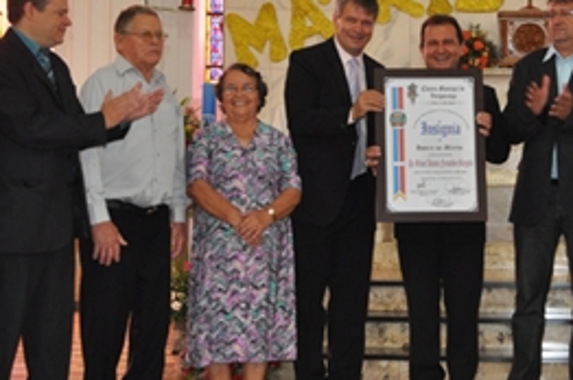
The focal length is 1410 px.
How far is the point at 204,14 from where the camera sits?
1642 cm

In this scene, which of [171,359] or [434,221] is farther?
[171,359]

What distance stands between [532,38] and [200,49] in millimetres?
6233

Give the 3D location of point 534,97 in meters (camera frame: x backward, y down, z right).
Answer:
(-5.65, -0.38, 1.01)

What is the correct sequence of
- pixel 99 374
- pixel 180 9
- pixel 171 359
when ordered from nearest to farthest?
pixel 99 374
pixel 171 359
pixel 180 9

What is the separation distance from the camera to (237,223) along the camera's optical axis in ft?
18.6

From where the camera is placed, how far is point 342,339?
236 inches

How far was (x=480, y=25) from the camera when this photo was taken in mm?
11078

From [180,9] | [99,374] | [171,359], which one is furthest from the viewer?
[180,9]

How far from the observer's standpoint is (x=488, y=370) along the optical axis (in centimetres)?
716

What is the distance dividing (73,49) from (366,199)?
7.77 m

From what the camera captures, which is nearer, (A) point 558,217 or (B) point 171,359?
(A) point 558,217

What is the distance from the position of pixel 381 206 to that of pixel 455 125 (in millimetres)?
469

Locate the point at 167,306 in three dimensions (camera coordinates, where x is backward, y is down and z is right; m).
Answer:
(-5.70, 0.46, -0.47)

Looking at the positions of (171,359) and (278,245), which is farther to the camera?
(171,359)

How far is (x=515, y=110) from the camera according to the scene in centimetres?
584

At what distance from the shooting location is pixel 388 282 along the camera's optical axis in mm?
7887

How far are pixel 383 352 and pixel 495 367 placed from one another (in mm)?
583

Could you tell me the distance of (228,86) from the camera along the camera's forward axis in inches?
223

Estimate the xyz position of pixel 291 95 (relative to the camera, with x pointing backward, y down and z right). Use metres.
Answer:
(-6.01, -0.41, 0.02)

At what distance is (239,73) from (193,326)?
1.04 metres

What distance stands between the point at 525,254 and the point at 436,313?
468 millimetres

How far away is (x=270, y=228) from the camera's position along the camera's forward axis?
19.1 feet
